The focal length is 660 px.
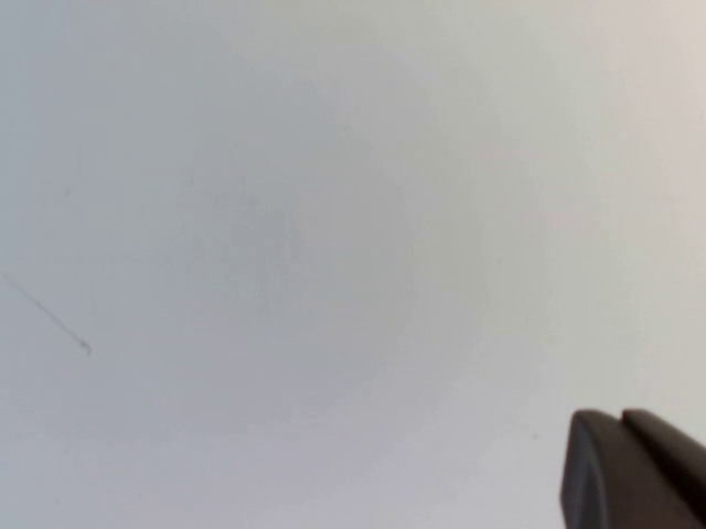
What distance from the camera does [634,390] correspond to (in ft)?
1.813

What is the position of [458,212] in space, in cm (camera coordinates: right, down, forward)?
(9.0, -4.7, 52.6)

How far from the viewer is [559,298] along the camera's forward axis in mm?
539

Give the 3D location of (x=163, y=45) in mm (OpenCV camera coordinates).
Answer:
(-134, -169, 499)

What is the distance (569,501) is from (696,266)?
489mm

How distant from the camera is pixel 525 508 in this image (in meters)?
0.568

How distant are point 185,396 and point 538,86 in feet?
1.217

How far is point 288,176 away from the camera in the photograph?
20.43 inches

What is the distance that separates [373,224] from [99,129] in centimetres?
22.1

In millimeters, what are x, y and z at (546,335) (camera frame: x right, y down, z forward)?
(164, 52, 544)

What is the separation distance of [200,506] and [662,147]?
1.547 ft

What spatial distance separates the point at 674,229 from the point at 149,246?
16.31 inches

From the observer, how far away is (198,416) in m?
0.551

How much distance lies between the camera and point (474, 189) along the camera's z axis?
523mm

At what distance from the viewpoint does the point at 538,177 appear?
1.712 ft

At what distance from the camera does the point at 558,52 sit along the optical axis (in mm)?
504

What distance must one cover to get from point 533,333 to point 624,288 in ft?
0.264

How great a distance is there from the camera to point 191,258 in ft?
1.735
